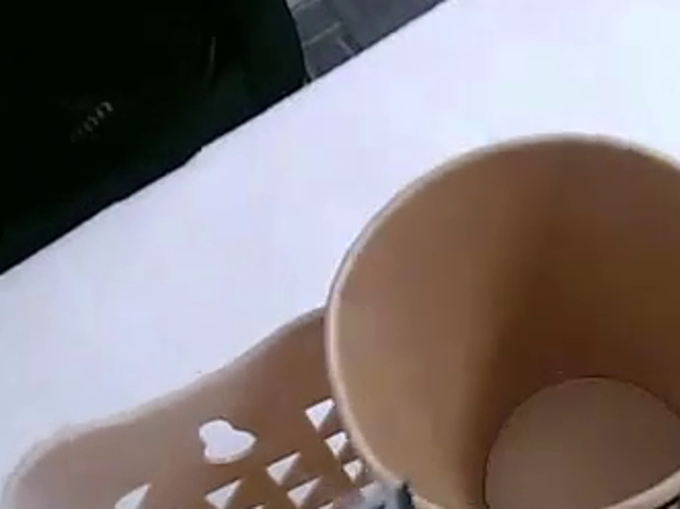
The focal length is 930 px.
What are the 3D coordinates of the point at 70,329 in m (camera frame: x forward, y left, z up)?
(0.403, 0.110, -0.032)

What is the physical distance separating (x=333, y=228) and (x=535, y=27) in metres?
0.132

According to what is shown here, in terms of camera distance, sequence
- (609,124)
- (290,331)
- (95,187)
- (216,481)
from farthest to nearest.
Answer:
(95,187), (609,124), (216,481), (290,331)

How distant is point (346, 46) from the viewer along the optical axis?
1.384 m

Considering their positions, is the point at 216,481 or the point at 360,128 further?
the point at 360,128

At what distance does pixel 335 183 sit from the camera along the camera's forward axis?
1.339 feet

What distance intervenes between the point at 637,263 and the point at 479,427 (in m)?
0.064

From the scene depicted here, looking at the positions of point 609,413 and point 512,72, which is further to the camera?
point 512,72

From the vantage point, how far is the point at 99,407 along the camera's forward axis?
0.380 m

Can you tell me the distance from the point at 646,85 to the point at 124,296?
0.239m

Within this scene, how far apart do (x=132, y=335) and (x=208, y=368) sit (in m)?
0.038

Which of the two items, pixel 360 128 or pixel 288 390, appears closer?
pixel 288 390

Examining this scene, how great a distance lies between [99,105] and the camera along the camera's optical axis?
77.4 centimetres

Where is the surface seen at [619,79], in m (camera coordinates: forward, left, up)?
(0.400, -0.121, 0.077)

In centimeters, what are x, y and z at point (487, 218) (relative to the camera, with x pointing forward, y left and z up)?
(18.9, -3.0, 0.8)

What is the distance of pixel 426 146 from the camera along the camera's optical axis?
1.335 ft

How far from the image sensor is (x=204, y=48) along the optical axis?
798mm

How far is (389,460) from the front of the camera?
0.541 feet

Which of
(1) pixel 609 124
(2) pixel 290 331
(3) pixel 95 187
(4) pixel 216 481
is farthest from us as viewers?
(3) pixel 95 187

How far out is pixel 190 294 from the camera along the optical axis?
39.8 cm

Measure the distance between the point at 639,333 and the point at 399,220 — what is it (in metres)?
0.067

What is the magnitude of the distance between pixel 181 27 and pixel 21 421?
45.6 cm

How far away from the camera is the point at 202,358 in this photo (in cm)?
38.1
